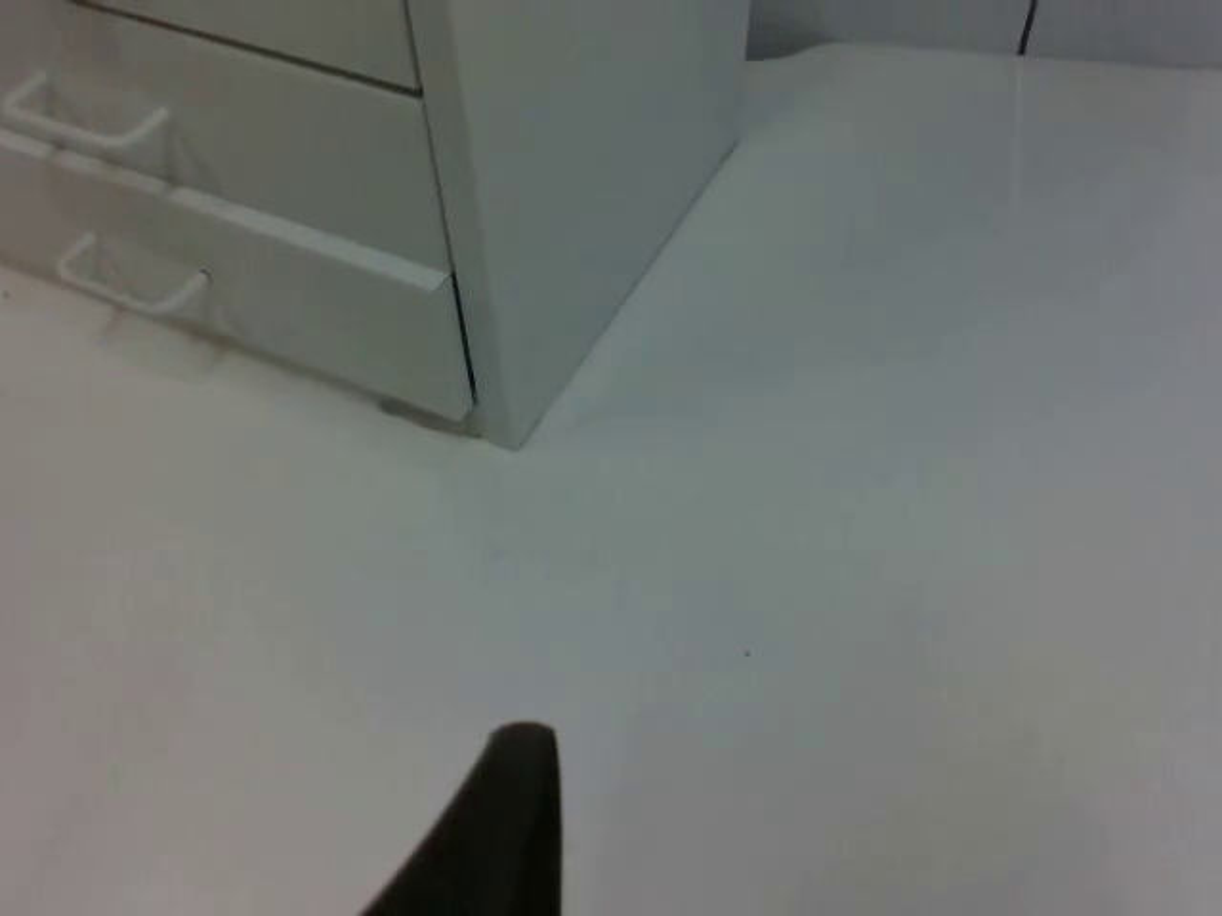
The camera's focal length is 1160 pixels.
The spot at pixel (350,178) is 125 mm above the work surface.
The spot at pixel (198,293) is 49 mm above the work surface.
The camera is 373 mm above the work surface.
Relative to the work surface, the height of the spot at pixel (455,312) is 75 mm.
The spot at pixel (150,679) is 0 mm above the work surface.
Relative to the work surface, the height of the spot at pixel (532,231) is 98 mm.
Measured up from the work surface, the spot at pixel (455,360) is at 52 mm.
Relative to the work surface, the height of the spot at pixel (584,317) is 25 mm.
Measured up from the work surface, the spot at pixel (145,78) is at 145 mm.
